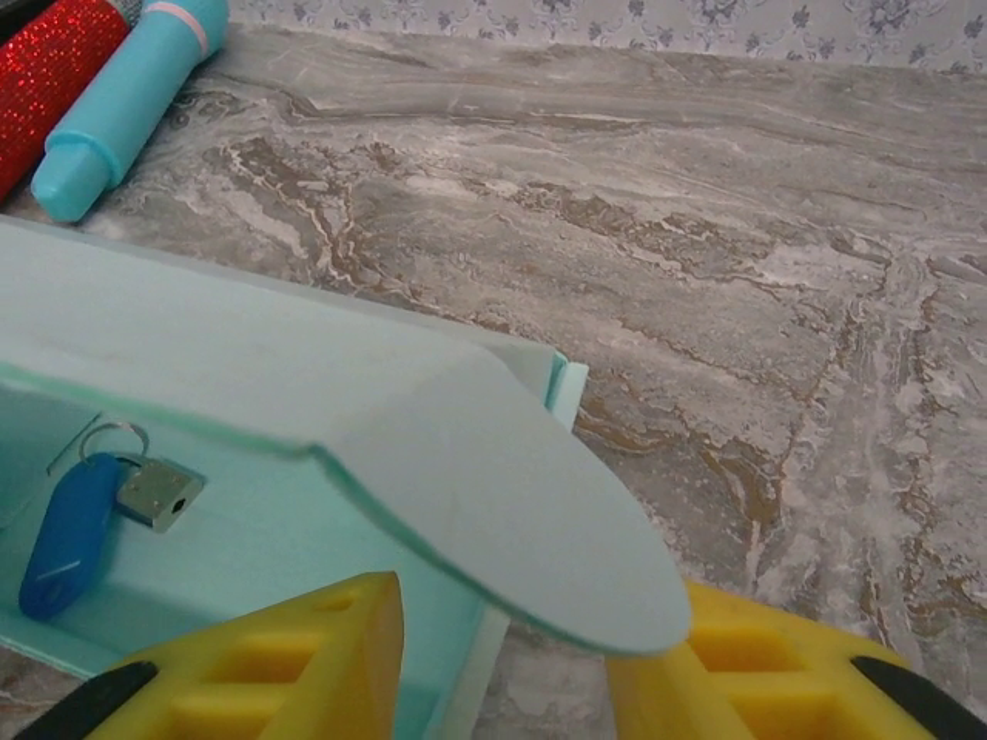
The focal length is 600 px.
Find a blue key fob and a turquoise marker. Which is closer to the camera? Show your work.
Blue key fob: at (64, 566), depth: about 15.7 cm
Turquoise marker: at (94, 145), depth: about 27.3 cm
Compare the depths: 15.7 < 27.3
Answer: blue key fob
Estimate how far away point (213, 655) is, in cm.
6.7
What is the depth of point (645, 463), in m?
0.19
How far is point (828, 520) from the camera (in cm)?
18.0
